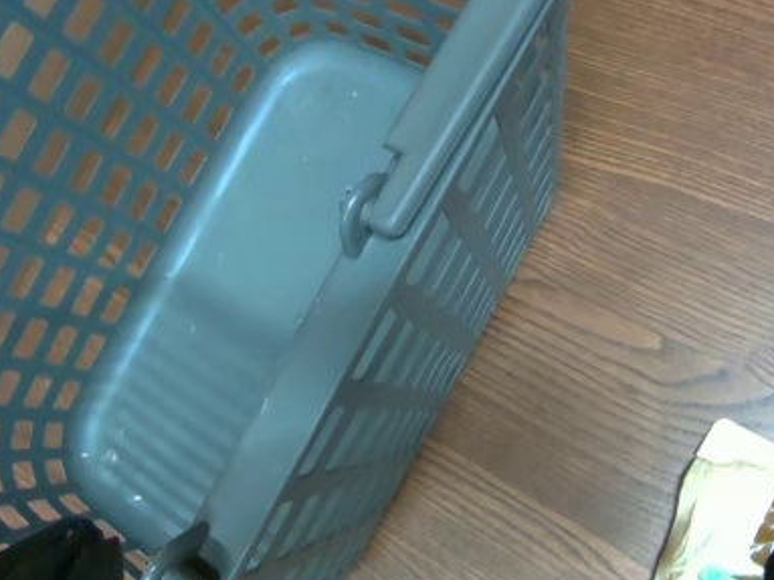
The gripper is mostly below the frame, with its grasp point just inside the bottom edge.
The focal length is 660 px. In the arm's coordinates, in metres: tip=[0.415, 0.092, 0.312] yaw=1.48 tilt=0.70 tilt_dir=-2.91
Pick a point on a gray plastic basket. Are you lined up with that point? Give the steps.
Gray plastic basket: pixel (168, 180)
Spot straight below the gripper: (559, 485)
Offset right in the image ≈ -0.246 m
Offset up in the image ≈ 0.196 m
Image right, in the arm's axes = (cos(yaw), sin(yaw)) = (cos(1.48), sin(1.48)) = (0.091, 0.996)
Image up, in the arm's axes = (-sin(yaw), cos(yaw)) = (-0.996, 0.091)
Move = offset right * image right + offset up * image up = -0.246 * (0.091, 0.996) + 0.196 * (-0.996, 0.091) = (-0.218, -0.227) m
Target = tip + move = (0.415, 0.092) + (-0.218, -0.227) = (0.197, -0.135) m
Distance to move = sqrt((-0.218)^2 + (-0.227)^2) = 0.315 m
Lined up (within 0.02 m)? 0.315 >= 0.02, so no
